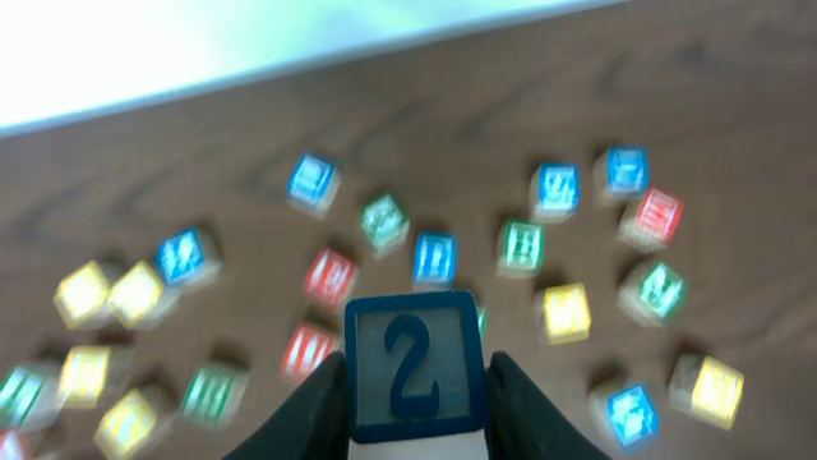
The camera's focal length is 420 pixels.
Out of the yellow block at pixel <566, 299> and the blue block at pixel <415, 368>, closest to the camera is the blue block.
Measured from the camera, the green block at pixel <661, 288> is 31.0 cm away.
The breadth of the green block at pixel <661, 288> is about 3.2 cm.
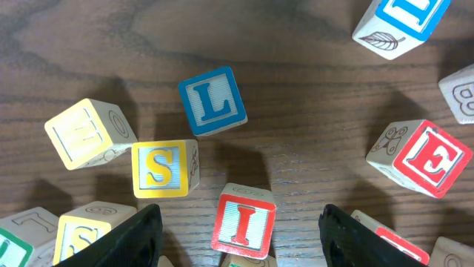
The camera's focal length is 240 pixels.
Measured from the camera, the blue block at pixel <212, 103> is 12.7 cm away.
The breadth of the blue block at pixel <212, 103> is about 3.0 cm.
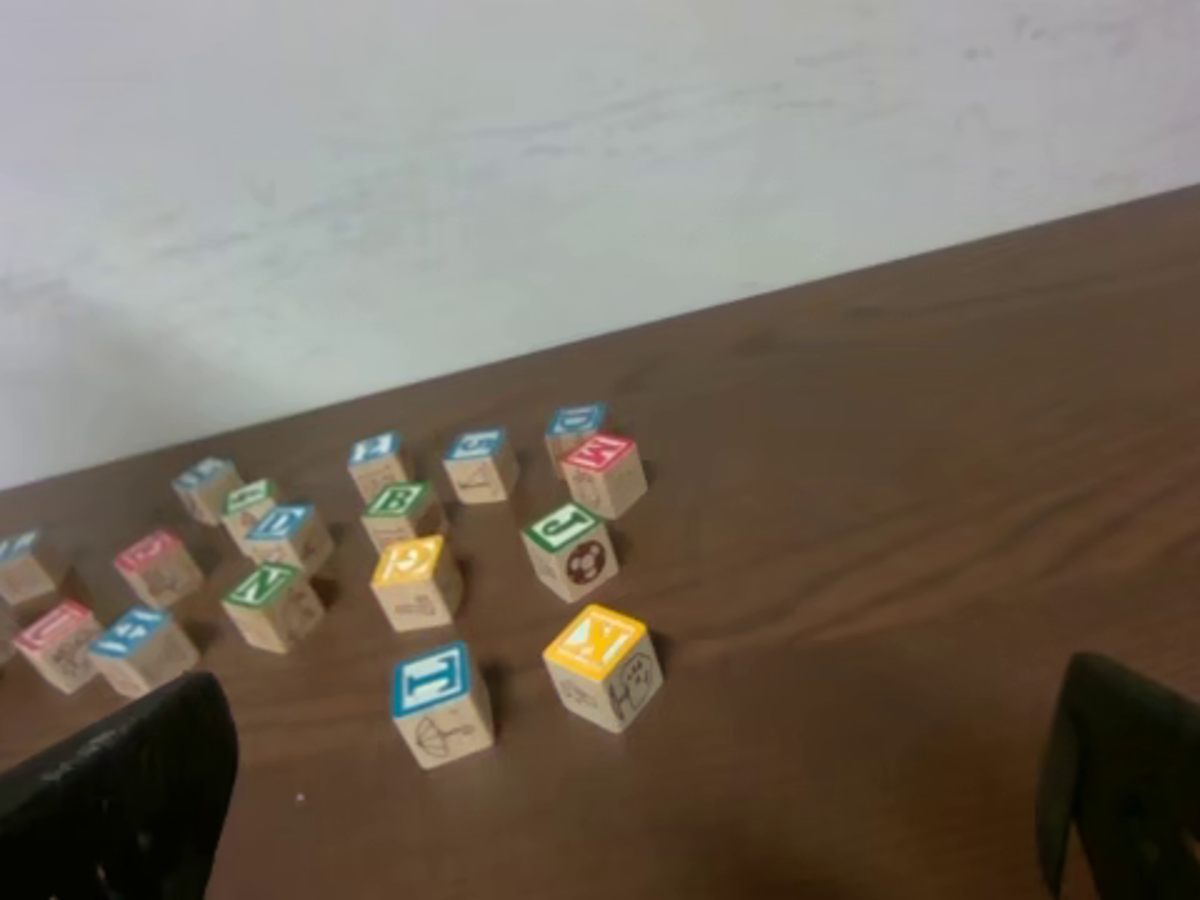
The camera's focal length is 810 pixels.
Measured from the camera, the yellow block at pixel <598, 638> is 30.1 cm away.
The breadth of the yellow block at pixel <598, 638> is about 2.8 cm.
